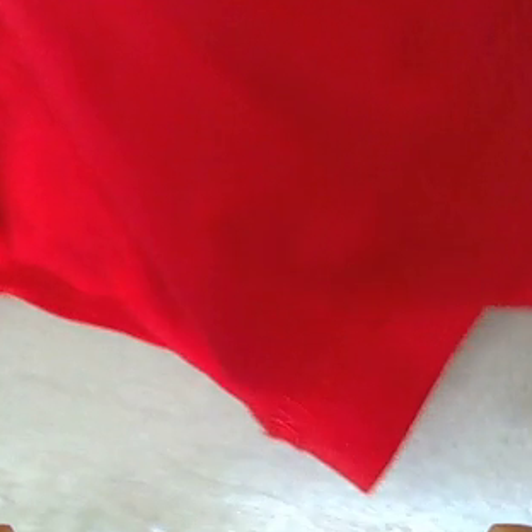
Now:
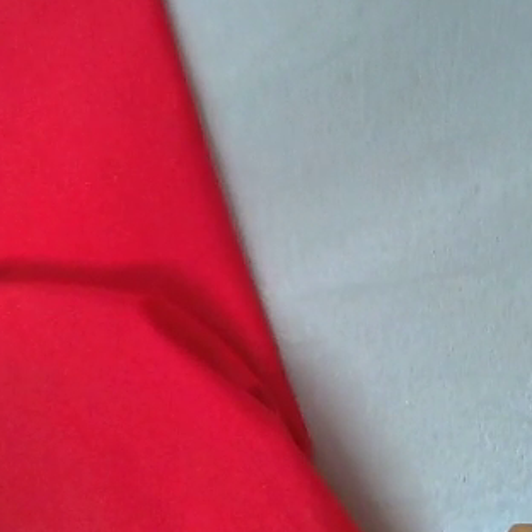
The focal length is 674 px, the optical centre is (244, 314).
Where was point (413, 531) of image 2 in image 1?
out of view
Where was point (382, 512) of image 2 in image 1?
out of view
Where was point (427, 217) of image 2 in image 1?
out of view
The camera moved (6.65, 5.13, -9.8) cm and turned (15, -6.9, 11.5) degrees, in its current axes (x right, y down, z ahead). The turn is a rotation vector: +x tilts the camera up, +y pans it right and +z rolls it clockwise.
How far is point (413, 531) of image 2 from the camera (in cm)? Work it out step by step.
Same point in image 1: out of view, so can't triangulate
Depth by eye ≈ 17.8 cm
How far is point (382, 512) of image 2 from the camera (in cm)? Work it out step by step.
Same point in image 1: out of view, so can't triangulate
Depth by eye ≈ 18.3 cm
